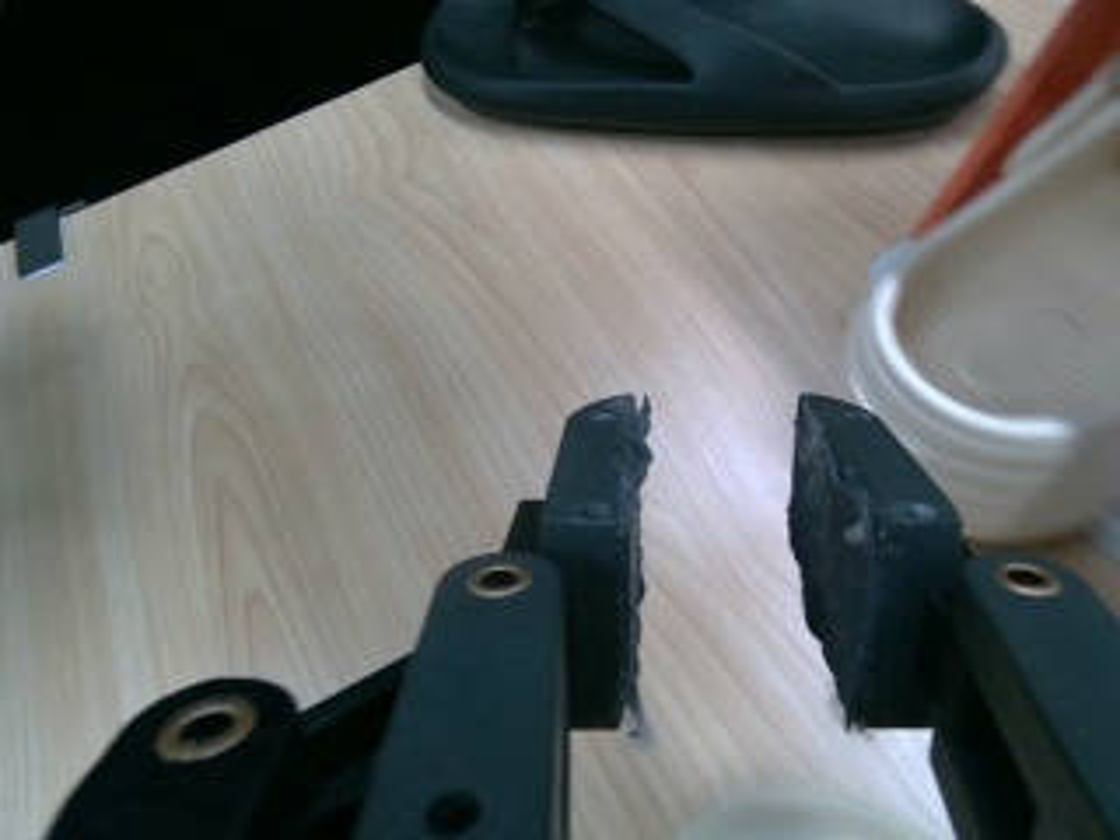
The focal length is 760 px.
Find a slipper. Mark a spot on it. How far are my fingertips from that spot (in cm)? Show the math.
Where the fingertips would meet: pixel (716, 463), depth ≈ 11.2 cm
Slipper: pixel (628, 64), depth ≈ 34.5 cm
Forward = object depth - fingertip depth = 34.5 - 11.2 = 23.3 cm
Right of the fingertips ≈ -2.2 cm
Down from the fingertips ≈ -16.8 cm
Straight-line distance = √(forward² + right² + down²) = √(23.3² + (-2.2)² + (-16.8)²) = 28.8 cm
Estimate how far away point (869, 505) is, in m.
0.076
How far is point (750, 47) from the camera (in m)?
0.323
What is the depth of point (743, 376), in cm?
27.3
